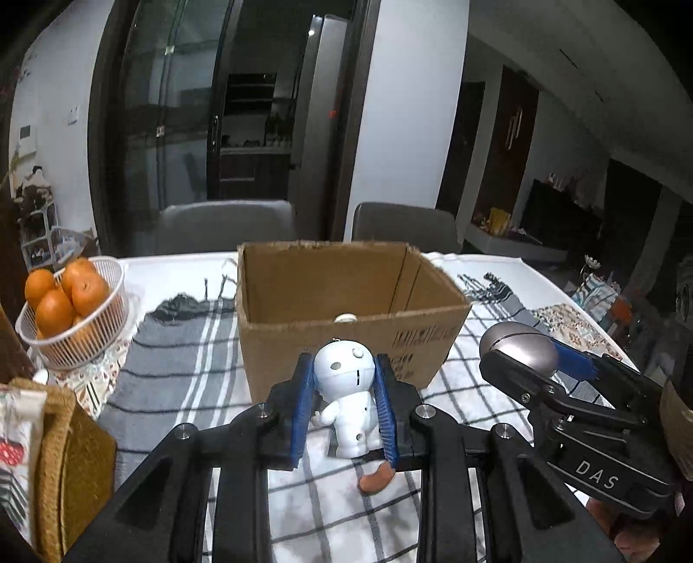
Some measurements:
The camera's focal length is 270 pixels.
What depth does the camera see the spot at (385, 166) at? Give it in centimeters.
137.3 centimetres.
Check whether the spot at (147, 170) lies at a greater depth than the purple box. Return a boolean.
There isn't a purple box in this view.
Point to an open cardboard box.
(346, 333)
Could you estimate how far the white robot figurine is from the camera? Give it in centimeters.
10.0 centimetres.
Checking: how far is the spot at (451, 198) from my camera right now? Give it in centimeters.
289.2 centimetres.
